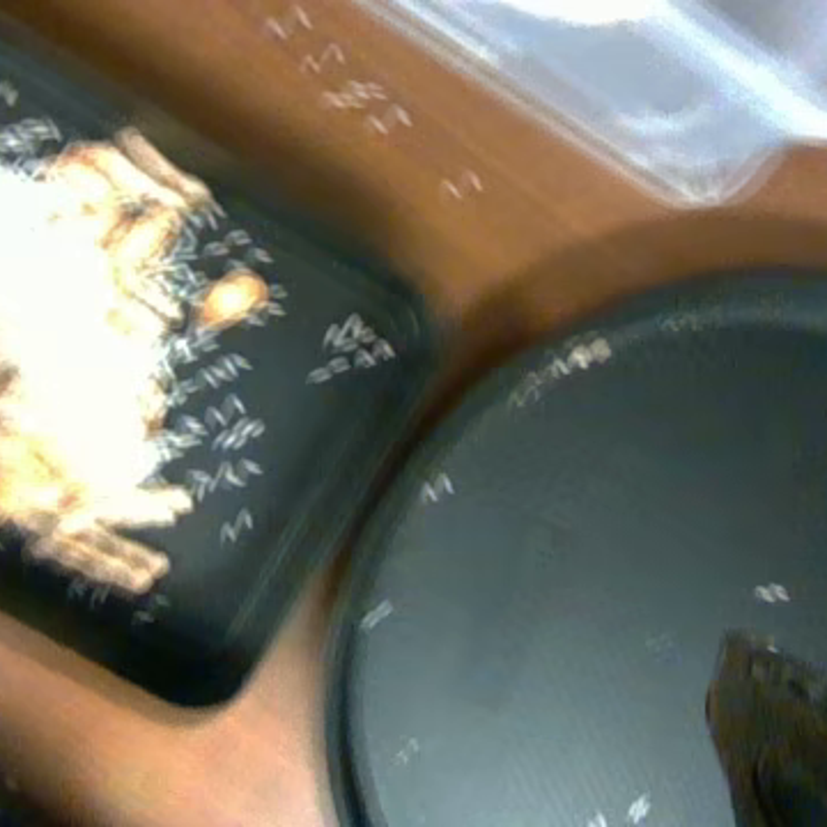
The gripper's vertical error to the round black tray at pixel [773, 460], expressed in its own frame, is 84 mm down.
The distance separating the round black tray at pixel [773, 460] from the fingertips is 284 mm.
